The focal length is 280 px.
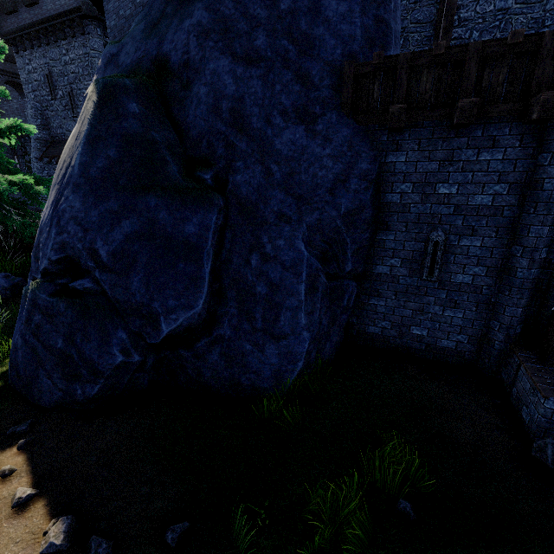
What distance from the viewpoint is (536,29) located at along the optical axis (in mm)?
8719

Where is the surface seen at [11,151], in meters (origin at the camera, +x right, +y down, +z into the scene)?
(-29.98, -14.13, 31.30)

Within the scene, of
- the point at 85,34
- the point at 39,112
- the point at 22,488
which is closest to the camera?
the point at 22,488

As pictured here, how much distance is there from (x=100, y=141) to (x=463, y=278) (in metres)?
7.41

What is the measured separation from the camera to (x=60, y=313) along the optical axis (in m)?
4.91

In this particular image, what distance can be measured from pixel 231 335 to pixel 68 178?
4.13m

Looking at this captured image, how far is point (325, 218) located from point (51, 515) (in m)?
5.79

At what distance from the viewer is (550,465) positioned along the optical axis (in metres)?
3.78

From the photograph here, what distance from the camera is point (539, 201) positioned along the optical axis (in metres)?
4.54

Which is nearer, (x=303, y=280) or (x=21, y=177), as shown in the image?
(x=303, y=280)

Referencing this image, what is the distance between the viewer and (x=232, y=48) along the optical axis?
18.4 ft

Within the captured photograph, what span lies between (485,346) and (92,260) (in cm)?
772

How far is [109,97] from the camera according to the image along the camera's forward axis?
5305mm

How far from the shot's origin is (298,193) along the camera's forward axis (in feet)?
17.2

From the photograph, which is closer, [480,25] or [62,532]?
[62,532]

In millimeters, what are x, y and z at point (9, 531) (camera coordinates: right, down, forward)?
(-3123, 2961, 3229)

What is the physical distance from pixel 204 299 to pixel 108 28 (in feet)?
36.6

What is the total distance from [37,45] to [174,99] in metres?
26.6

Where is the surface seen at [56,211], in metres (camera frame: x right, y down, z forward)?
(-4.00, -1.19, 5.04)

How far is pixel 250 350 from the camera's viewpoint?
520 centimetres

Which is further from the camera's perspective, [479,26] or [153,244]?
[479,26]

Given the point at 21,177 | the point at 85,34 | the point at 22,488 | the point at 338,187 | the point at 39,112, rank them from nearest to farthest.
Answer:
the point at 22,488
the point at 338,187
the point at 21,177
the point at 85,34
the point at 39,112

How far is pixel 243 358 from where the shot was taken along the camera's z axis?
17.0ft
